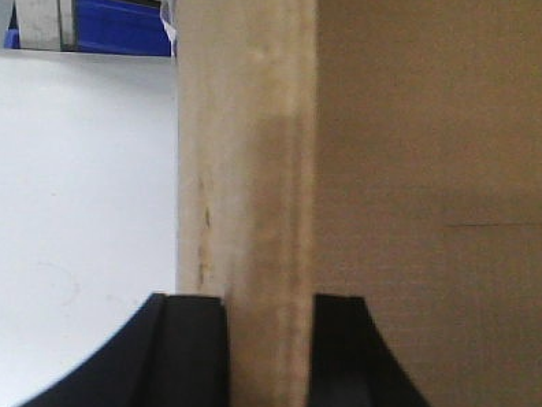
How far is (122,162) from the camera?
27.65 inches

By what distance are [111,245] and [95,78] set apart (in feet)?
0.891

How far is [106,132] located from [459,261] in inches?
19.07

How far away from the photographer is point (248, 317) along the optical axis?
0.291ft

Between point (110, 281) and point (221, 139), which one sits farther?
point (110, 281)

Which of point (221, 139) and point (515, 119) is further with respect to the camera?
point (515, 119)

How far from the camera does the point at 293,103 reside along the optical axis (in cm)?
7.8

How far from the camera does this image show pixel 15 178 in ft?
2.151

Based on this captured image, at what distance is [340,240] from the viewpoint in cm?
34.3

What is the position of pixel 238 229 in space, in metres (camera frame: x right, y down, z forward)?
(-0.004, 0.004, 0.094)

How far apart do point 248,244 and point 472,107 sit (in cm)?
28.9

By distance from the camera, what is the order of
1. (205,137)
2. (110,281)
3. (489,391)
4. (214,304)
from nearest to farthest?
(214,304)
(205,137)
(489,391)
(110,281)

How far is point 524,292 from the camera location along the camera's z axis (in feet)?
1.169

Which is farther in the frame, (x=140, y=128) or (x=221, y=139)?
(x=140, y=128)

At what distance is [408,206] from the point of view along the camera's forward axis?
0.346 m

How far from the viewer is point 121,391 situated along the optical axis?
0.080m

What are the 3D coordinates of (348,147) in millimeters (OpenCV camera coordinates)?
(40, -29, 350)

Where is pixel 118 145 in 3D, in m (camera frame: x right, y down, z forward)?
(-0.164, -0.062, 0.719)

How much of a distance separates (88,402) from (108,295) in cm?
51.8

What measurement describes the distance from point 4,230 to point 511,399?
45.1 centimetres

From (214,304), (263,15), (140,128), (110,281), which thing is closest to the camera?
(263,15)

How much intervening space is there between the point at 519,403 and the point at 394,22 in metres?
0.202

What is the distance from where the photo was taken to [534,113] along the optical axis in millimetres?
359
